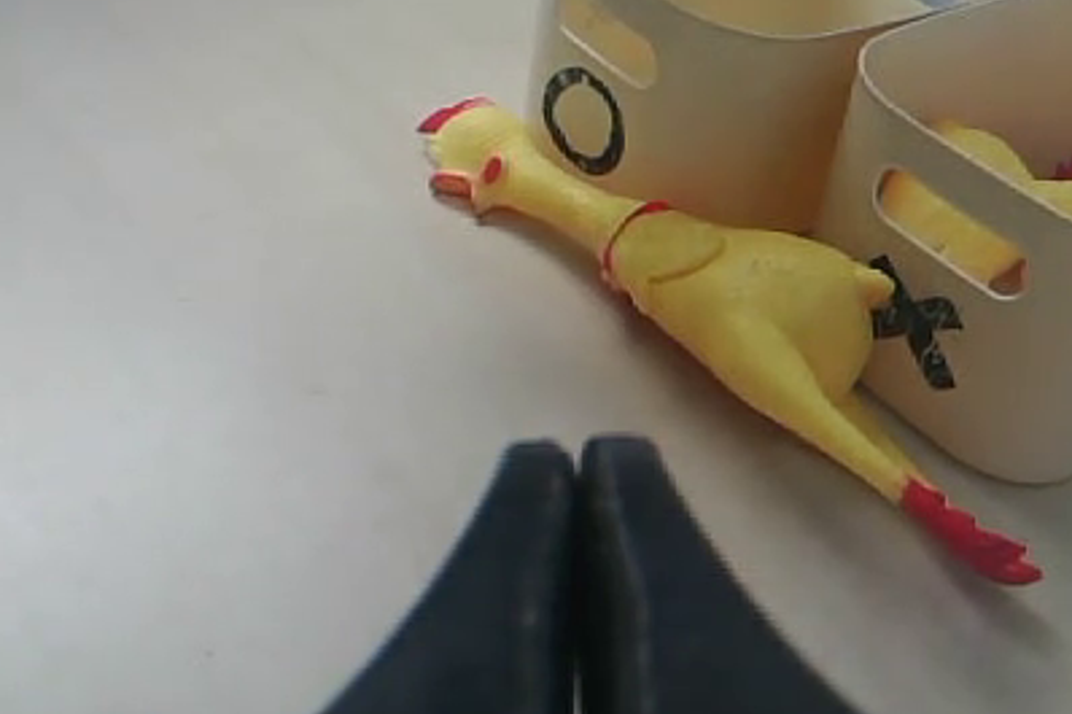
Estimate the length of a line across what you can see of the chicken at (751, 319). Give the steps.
Physical size ~ 7.1 cm
Opposite edges: (714, 373), (807, 241)
Size in pixels = sqrt((807 - 714)**2 + (373 - 241)**2) = 161 px
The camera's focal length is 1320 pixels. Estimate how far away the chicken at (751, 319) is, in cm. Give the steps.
Distance = focal length * physical size / size in pixels = 1320 * 7.1 / 161 = 58.2 cm
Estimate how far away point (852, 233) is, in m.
0.595
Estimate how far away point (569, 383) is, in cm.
59.1
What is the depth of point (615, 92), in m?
0.652
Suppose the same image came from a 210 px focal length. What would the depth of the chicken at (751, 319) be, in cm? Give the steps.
Distance = focal length * physical size / size in pixels = 210 * 7.1 / 161 = 9.3 cm
